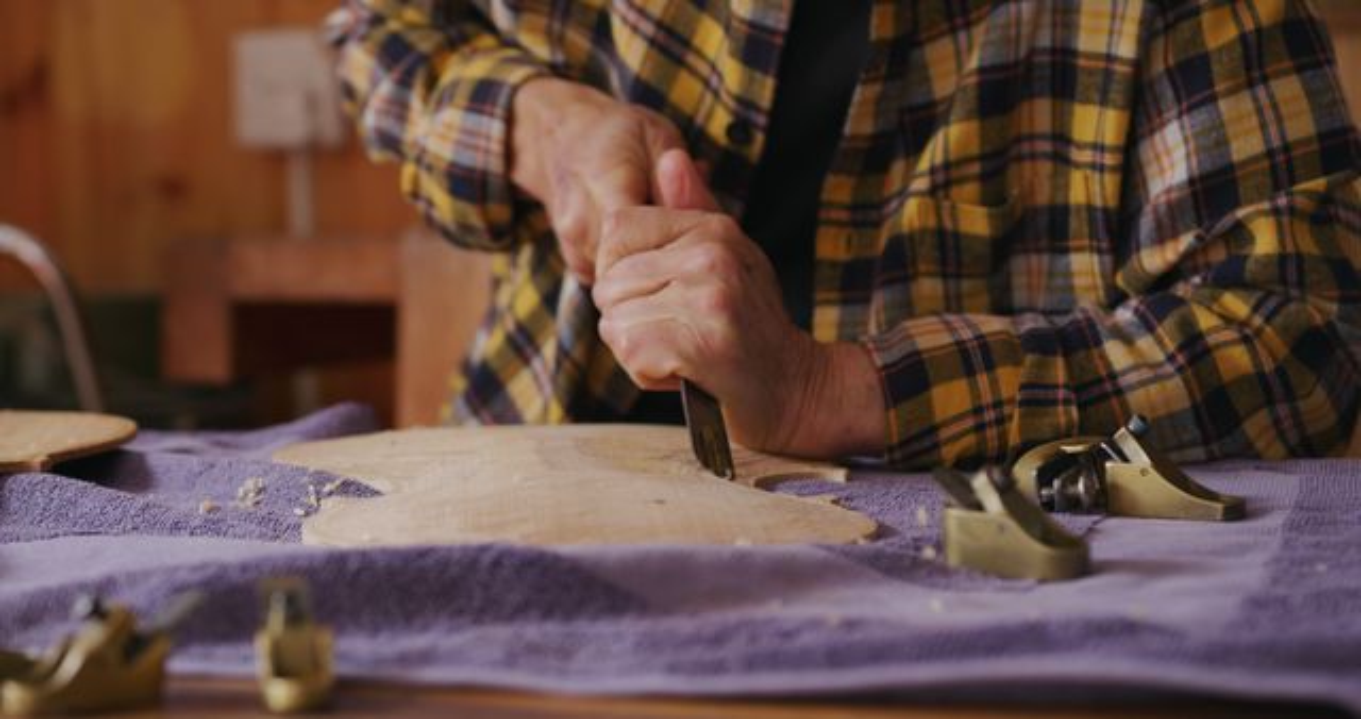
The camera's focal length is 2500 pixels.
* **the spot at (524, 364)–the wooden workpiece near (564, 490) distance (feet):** 2.2
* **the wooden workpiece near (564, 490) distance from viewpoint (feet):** 4.1
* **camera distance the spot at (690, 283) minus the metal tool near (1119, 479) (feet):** 0.7
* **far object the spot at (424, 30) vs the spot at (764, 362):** spot at (424, 30)
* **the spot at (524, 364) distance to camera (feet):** 6.2
